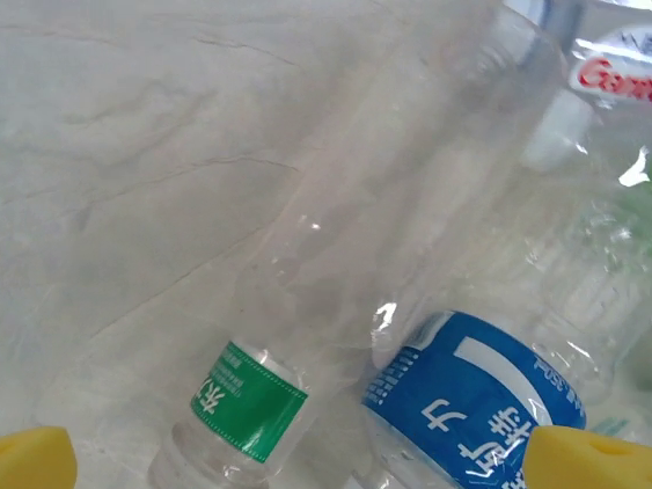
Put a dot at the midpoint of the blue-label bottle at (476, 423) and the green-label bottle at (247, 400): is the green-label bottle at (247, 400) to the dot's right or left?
left
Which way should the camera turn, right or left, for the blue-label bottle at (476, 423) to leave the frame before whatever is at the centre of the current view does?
left
